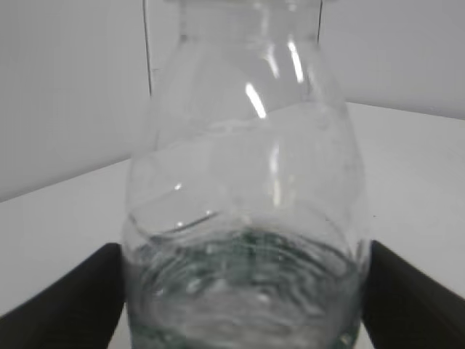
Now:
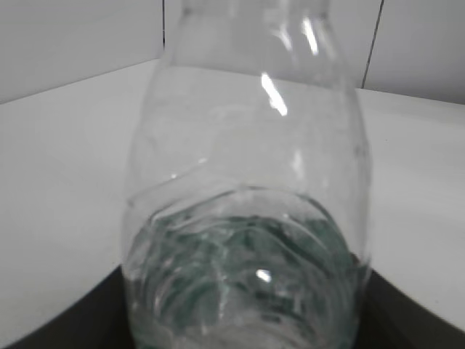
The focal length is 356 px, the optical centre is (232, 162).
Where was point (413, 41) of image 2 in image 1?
out of view
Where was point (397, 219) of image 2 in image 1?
out of view
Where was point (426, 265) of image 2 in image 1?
out of view
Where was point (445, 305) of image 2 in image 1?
out of view
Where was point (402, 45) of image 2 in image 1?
out of view
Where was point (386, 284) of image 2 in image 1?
on the gripper
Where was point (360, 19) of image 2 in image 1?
out of view
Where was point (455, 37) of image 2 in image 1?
out of view
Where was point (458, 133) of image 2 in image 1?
out of view
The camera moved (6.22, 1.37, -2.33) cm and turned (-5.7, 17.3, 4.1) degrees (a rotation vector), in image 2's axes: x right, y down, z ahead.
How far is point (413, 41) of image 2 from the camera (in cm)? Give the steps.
In image 1: out of view, so can't triangulate
Depth ≈ 61.5 cm
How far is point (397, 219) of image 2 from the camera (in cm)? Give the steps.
In image 1: out of view, so can't triangulate
Depth ≈ 29.2 cm
